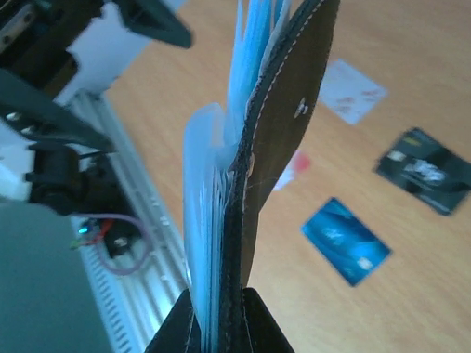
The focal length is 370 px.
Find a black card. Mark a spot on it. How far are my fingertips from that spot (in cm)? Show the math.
Where the fingertips would meet: pixel (219, 307), depth ≈ 9.5 cm
Black card: pixel (418, 163), depth ≈ 36.4 cm
Forward = object depth − fingertip depth = 36.4 − 9.5 = 26.9 cm
Right of the fingertips ≈ 20.2 cm
Down from the fingertips ≈ -4.7 cm
Straight-line distance = √(forward² + right² + down²) = √(26.9² + 20.2² + (-4.7)²) = 34.0 cm
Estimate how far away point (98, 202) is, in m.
0.549
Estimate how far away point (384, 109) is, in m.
0.404
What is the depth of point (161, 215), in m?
0.539
